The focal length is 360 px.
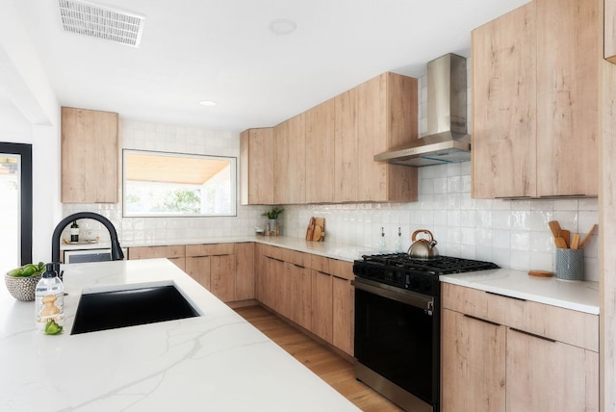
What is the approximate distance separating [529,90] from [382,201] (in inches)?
55.4

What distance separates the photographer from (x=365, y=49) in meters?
2.56

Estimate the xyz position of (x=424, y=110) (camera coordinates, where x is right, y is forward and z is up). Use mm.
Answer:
(984, 3061, 805)

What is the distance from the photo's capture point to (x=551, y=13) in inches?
74.9

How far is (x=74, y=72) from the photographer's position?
2.99 metres

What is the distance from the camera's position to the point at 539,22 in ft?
6.41

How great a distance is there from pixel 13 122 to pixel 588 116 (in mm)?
4918

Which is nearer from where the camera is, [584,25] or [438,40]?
[584,25]

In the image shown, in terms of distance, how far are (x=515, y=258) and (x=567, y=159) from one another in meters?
0.80

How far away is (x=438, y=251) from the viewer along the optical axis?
9.44 ft

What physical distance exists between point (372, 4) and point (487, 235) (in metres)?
1.69

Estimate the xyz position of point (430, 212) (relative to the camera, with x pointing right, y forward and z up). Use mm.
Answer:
(1012, 3002, -52)

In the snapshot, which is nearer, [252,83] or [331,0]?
[331,0]

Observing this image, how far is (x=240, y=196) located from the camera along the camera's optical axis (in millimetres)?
5262

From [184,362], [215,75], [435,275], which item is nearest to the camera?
[184,362]

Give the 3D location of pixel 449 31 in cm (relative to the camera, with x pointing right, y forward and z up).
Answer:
(90, 231, 111)

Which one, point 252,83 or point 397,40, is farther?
point 252,83

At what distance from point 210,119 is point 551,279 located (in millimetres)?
3906

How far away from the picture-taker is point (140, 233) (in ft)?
15.3

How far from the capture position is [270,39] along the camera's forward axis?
7.96 ft

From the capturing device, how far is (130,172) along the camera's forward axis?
185 inches

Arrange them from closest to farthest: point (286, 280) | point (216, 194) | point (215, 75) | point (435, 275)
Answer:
point (435, 275) < point (215, 75) < point (286, 280) < point (216, 194)

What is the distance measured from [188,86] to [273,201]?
202 cm
